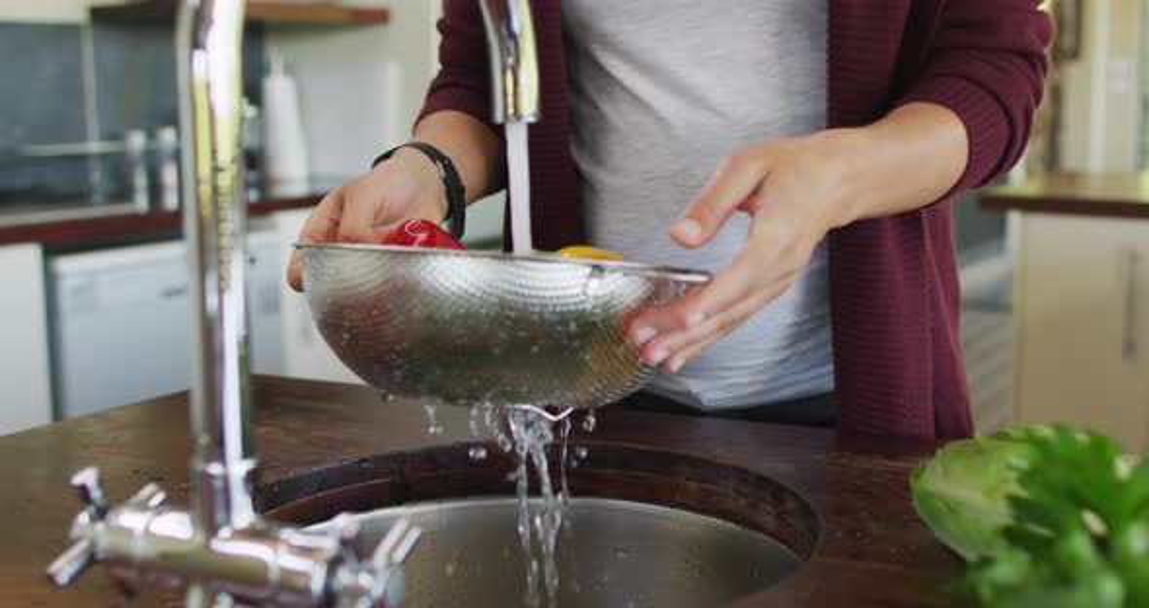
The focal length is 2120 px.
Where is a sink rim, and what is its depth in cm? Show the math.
Position in the image: (587, 484)
Edges: (263, 484), (813, 507)
Size in pixels = √((813 - 263)² + (507 - 484)²) = 550 px
Physical size ≈ 37.8 cm
Depth = focal length × physical size / size in pixels = 2120 × 37.8 / 550 = 145.7 cm
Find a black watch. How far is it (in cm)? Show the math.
Position in the image: (446, 184)
Edges: (409, 143), (466, 227)
Size in pixels = √((466 - 409)² + (227 - 143)²) = 102 px
Physical size ≈ 7.5 cm
Depth = focal length × physical size / size in pixels = 2120 × 7.5 / 102 = 155.9 cm
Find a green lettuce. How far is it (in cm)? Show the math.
Position in the image: (970, 492)
Edges: (941, 540), (1003, 433)
Size in pixels = √((1003 - 941)² + (540 - 433)²) = 124 px
Physical size ≈ 6.7 cm
Depth = focal length × physical size / size in pixels = 2120 × 6.7 / 124 = 114.5 cm
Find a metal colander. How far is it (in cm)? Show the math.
Position in the image: (485, 322)
Edges: (314, 310), (707, 279)
Size in pixels = √((707 - 314)² + (310 - 279)²) = 394 px
Physical size ≈ 22.5 cm
Depth = focal length × physical size / size in pixels = 2120 × 22.5 / 394 = 121.1 cm
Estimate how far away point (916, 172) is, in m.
1.395
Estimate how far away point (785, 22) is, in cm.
162.7
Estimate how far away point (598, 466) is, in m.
1.492
